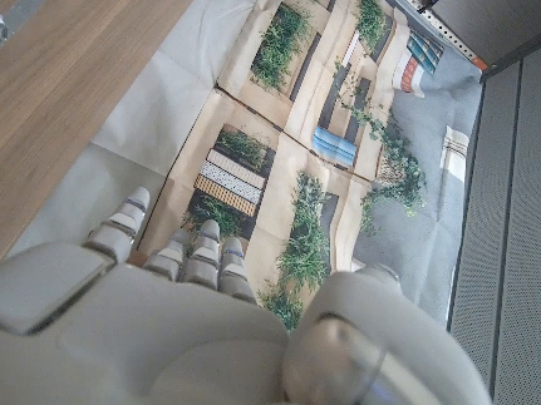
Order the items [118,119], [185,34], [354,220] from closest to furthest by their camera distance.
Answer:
[118,119] → [185,34] → [354,220]

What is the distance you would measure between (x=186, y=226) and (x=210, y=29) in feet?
1.413

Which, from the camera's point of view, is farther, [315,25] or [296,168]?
[315,25]

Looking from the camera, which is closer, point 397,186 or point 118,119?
point 118,119

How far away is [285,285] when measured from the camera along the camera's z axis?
1.748 ft

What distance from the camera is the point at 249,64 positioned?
67.7 centimetres

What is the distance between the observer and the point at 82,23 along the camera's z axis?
1.028ft

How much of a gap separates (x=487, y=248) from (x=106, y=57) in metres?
1.750

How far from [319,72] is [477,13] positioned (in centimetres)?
189.0

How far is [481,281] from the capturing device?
4.607 ft

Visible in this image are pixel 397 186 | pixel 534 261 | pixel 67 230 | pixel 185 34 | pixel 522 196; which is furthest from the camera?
pixel 522 196

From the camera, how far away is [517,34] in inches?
78.93

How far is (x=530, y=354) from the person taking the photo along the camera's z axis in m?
1.111

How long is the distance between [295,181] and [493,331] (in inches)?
47.95

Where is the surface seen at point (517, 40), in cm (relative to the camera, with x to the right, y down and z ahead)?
(160.8, -97.0, 202.7)

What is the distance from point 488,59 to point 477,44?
0.148 m

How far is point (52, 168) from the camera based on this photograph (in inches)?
15.48

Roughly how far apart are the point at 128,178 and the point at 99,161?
0.056 meters

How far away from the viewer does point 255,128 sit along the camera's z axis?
0.642m

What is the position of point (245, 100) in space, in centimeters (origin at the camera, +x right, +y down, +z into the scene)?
(-6.1, -21.5, 65.6)

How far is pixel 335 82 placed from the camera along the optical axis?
0.799m

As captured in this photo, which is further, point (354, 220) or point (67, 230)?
point (354, 220)

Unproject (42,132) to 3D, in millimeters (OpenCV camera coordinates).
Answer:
(-286, -81, 333)
